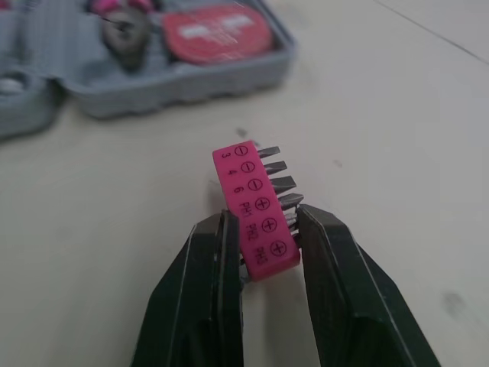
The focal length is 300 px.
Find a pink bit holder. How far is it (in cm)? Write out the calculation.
Pixel: (254, 210)
Edge pixels: (234, 144), (277, 273)
Size in pixels = sqrt((277 - 234)^2 + (273 - 144)^2) = 136 px
Physical size: about 4.6 cm
Distance from the camera = focal length * physical size / size in pixels = 300 * 4.6 / 136 = 10.1 cm
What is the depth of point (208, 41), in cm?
15.3
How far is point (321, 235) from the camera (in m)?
0.076
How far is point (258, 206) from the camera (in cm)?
9.7
